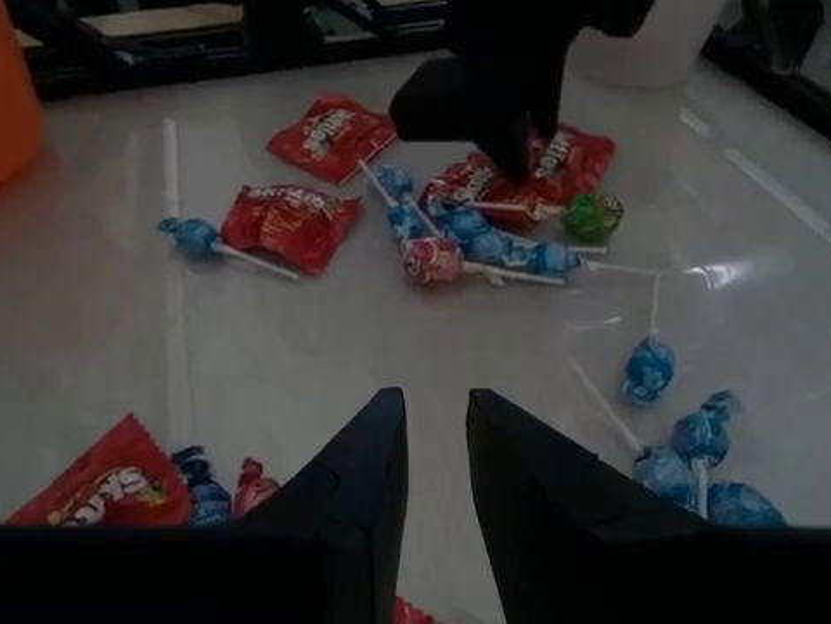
[request] If I want a cropped picture showing the blue-wrapped lollipop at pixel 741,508 without the red packet at pixel 118,487, should I cut from the right or left side?
[reply] Left.
[request] To move the blue-wrapped lollipop farther from the frame's centre, would a left or right pan of the camera help?
[reply] Left.
[request] Stitching this image onto the right end of a panorama, would the red packet at pixel 118,487 sit nearer the stitch line than the far edge?
[reply] Yes.
